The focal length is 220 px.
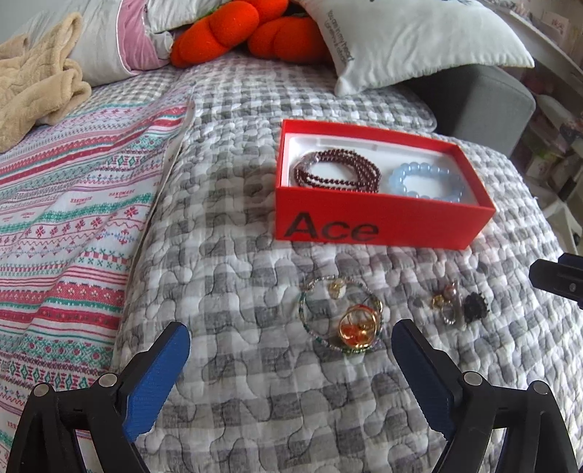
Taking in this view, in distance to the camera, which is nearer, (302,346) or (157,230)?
(302,346)

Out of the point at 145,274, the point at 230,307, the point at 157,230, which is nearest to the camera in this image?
the point at 230,307

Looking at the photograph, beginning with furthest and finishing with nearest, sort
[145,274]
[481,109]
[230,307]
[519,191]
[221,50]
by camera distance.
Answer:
[221,50] > [481,109] > [519,191] > [145,274] > [230,307]

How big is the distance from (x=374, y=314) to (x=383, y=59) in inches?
16.01

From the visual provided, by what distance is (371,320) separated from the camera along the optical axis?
0.176 meters

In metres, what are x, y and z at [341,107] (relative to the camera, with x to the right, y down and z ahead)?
(0.080, -0.226, 0.399)

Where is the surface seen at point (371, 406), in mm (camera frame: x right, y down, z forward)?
(49, 100, 142)

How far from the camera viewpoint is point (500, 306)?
0.185 metres

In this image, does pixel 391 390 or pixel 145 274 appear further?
pixel 145 274

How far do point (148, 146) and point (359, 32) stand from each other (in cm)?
39.4

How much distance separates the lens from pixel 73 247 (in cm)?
24.9

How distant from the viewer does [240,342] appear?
0.165 meters

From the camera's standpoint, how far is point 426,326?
17.7 cm

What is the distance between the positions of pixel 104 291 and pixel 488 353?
36.0cm

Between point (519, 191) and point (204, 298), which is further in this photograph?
point (519, 191)

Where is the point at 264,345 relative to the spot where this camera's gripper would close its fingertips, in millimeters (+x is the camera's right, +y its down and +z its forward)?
(-17, 30, 33)

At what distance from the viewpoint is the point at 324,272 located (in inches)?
7.94

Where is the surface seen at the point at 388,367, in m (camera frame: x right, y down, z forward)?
(0.064, 0.081, 0.158)

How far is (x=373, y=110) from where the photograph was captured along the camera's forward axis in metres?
0.402

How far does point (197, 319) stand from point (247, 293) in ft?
0.132

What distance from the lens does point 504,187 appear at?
28.9 cm

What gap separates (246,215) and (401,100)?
1.335 ft

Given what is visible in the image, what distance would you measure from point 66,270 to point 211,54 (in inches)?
23.60

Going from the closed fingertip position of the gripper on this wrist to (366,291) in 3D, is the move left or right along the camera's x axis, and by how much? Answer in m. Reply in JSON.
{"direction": "right", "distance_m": 0.055}

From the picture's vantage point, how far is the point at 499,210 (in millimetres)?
261

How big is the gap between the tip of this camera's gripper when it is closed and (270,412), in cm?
6.5

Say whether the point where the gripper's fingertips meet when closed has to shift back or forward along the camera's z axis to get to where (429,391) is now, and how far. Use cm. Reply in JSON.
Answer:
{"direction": "back", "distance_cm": 6.3}
